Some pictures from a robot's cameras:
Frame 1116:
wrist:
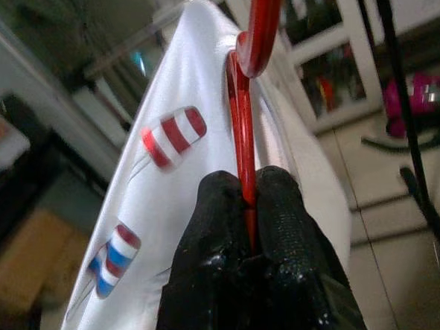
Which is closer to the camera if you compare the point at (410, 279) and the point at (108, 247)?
Comparing the point at (410, 279) and the point at (108, 247), the smaller distance from the camera belongs to the point at (108, 247).
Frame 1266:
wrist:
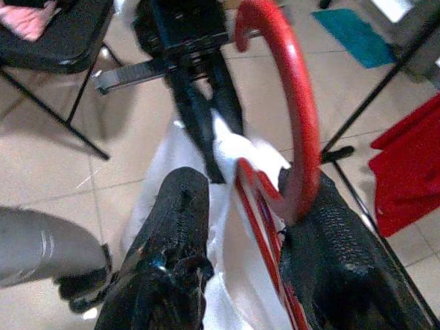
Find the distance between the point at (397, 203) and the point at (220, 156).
The direct distance between the point at (397, 203) and the point at (220, 156) works out to 0.827 metres.
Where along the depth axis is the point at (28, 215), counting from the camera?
From the lens, the point at (28, 215) is about 0.392 metres away.
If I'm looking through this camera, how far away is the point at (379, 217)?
Seen from the camera, the point at (379, 217) lies at a depth of 0.893 metres.
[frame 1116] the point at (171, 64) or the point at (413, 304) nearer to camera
Between the point at (171, 64) and the point at (413, 304), the one that comes first in depth is the point at (171, 64).
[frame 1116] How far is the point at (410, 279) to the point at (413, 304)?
The point at (413, 304) lies at a distance from the point at (410, 279) of about 0.066 metres.
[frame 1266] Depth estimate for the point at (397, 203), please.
The point at (397, 203) has a depth from the camera of 0.820 metres.
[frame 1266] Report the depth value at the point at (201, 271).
The scene depth at the point at (201, 271) is 0.067 metres.
